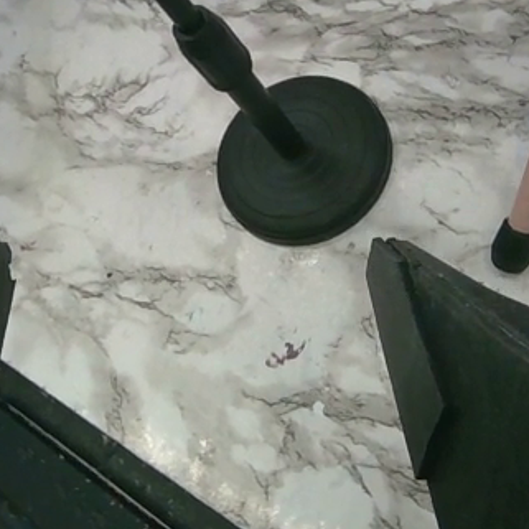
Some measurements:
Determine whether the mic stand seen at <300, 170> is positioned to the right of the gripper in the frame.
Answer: yes
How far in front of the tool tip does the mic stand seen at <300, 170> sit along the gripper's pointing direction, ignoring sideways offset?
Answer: 0.167 metres
